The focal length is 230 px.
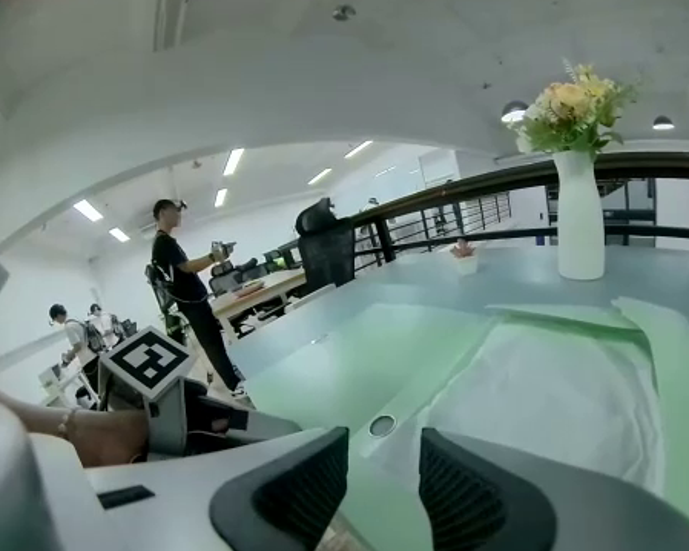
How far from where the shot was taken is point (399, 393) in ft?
0.72

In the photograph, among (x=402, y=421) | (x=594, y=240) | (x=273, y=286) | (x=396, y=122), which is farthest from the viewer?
(x=396, y=122)

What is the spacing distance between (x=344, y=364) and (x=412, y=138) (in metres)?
4.15

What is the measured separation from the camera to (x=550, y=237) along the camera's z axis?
25.21 inches

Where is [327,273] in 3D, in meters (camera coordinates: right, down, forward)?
(-0.103, -0.010, 1.424)

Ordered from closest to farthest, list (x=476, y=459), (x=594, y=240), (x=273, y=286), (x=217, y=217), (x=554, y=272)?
(x=476, y=459) → (x=594, y=240) → (x=554, y=272) → (x=273, y=286) → (x=217, y=217)

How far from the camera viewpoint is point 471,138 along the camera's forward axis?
4.11m

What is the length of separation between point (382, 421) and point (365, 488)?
0.07 metres

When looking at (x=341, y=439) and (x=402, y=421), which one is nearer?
(x=341, y=439)

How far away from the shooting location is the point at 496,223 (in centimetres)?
522.0

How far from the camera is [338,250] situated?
1.34 meters

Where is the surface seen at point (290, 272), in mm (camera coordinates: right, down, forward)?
(-455, -30, 1994)

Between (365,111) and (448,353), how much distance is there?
3574 mm

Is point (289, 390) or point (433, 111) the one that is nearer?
point (289, 390)

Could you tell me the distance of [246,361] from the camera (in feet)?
1.48

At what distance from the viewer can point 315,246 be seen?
4.834ft

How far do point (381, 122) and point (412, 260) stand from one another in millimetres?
3159

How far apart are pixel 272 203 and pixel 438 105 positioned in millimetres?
3965

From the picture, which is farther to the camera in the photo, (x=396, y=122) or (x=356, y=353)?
(x=396, y=122)

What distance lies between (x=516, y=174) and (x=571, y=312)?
2.161ft

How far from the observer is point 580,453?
0.07 meters

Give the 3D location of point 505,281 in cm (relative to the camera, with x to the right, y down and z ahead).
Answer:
(32.1, 0.3, 39.7)

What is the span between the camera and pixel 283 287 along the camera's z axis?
167.2cm
